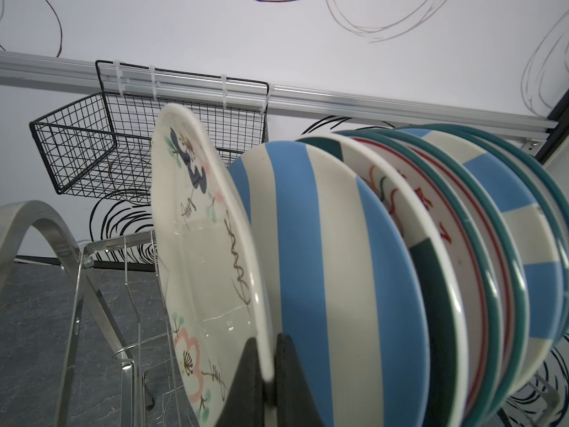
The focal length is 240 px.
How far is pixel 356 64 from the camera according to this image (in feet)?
1.296

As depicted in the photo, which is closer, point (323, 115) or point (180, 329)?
point (180, 329)

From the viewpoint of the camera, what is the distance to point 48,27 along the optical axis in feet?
1.088

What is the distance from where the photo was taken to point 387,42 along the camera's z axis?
382 millimetres

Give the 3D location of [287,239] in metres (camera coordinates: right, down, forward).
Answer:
(0.001, 0.015, 0.150)

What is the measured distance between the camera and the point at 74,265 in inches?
7.28

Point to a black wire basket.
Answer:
[92, 155]

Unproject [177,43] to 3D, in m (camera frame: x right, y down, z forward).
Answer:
(-0.166, -0.246, 0.355)

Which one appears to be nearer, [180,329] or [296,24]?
[180,329]

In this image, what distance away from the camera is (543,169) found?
0.502ft

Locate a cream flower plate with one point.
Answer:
(200,240)

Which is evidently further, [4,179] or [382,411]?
[4,179]

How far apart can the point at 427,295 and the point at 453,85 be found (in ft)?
1.521

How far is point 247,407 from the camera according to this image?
0.060 metres

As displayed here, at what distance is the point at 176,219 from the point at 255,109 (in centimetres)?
27.8

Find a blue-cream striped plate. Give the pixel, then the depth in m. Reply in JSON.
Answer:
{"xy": [322, 258], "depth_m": 0.134}

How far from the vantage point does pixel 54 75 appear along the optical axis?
0.345 meters

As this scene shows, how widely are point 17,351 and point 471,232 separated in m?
0.673

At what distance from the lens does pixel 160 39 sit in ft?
1.150

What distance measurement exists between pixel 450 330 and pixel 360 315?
36 mm
